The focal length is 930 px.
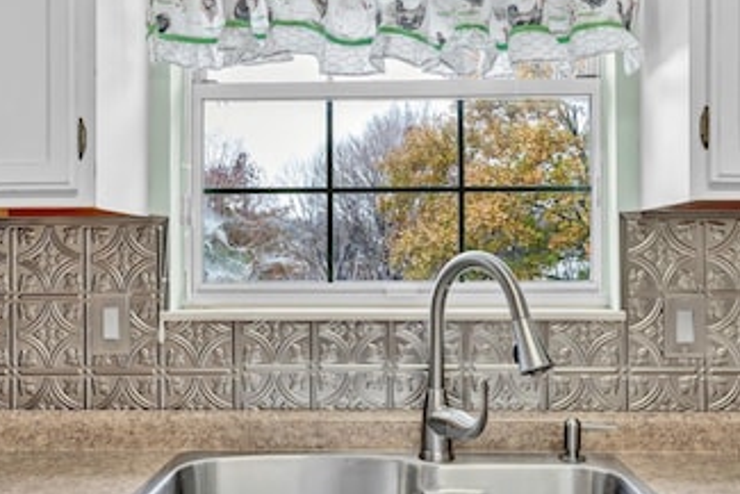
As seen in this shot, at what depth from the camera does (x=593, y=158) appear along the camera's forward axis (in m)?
1.97

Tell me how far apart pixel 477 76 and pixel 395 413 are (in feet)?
2.33

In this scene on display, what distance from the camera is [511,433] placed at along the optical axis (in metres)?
1.78

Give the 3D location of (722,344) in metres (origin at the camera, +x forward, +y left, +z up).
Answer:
(1.84, -0.70, -0.19)

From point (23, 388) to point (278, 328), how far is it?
1.75ft

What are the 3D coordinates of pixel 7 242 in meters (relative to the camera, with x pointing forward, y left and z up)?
(1.90, 0.74, 0.01)

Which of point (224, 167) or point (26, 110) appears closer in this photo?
point (26, 110)

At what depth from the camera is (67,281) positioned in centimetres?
189

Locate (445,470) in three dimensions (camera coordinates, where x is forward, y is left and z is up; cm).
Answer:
(166, -13, -40)

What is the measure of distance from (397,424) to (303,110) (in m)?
0.70

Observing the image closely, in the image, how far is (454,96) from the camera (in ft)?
6.49

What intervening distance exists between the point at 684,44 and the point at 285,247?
2.92 ft

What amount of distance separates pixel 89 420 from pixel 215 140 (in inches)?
25.2

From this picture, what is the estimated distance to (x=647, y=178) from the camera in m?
1.82

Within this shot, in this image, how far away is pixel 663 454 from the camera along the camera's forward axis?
1768mm

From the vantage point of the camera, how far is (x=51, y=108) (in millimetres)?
1559

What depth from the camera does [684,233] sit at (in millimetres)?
1860

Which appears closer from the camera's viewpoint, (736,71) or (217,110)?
(736,71)

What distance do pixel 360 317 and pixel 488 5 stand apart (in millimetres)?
659

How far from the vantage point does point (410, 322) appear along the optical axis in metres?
1.87
